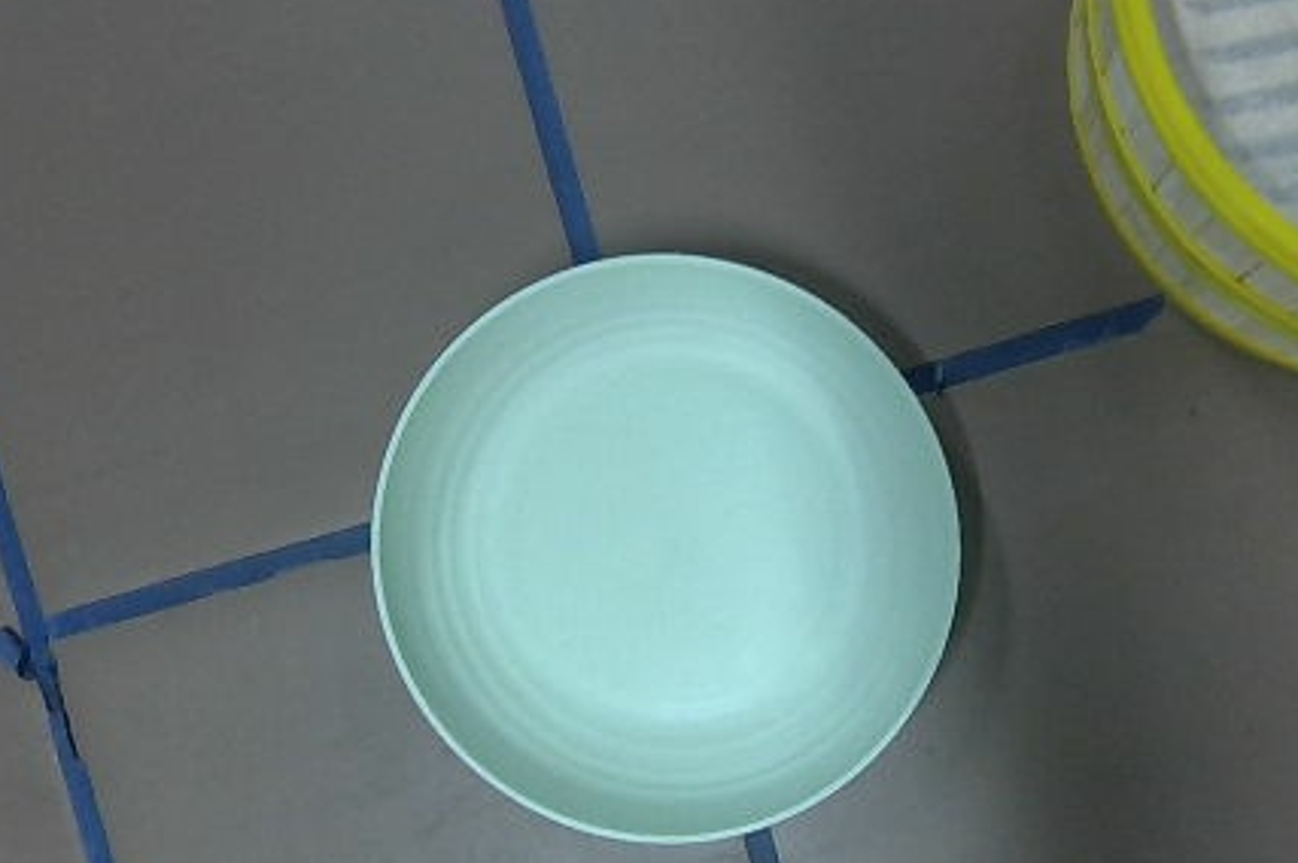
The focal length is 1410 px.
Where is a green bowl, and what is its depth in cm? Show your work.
Position in the image: (664, 521)
Edge pixels: (372, 548), (959, 548)
Span in pixels = 959 - 372 = 587 px
True span: about 20.1 cm
Distance = focal length * true span / span in pixels = 1410 * 20.1 / 587 = 48.3 cm
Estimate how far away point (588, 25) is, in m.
0.496
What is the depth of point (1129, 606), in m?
0.484
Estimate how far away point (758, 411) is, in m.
0.489
